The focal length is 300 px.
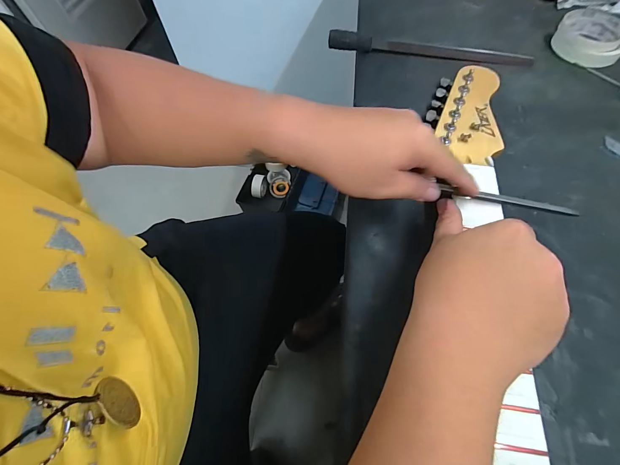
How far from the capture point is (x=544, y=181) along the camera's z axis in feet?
1.140

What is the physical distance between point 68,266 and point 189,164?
0.490ft

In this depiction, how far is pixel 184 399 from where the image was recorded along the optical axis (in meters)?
0.347

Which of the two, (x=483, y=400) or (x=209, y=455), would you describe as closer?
(x=483, y=400)

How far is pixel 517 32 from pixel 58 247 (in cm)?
65.5

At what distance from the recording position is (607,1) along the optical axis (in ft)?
1.634

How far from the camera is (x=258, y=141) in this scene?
25.2cm

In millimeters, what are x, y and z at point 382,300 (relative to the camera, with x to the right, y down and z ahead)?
(68, 64, 287)

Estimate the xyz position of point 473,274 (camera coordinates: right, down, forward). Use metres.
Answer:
(0.111, 0.028, 0.205)

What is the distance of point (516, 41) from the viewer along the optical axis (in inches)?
18.52

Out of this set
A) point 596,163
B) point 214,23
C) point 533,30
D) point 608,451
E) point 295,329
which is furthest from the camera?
point 214,23

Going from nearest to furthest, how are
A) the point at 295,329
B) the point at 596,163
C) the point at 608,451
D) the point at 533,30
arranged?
the point at 608,451
the point at 596,163
the point at 533,30
the point at 295,329

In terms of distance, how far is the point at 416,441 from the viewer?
0.168 metres

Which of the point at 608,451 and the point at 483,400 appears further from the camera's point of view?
the point at 608,451

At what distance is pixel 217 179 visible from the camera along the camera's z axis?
1.255m

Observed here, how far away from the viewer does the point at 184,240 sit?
534 mm

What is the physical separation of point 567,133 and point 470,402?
381 millimetres

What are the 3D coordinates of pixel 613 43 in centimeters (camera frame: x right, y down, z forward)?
(42.2, -26.2, 42.1)

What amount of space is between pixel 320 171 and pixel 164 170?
1136 millimetres

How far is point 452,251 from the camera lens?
0.225 meters

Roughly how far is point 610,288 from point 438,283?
206 millimetres

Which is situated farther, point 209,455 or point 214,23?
point 214,23

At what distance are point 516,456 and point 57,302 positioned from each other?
1.045 feet
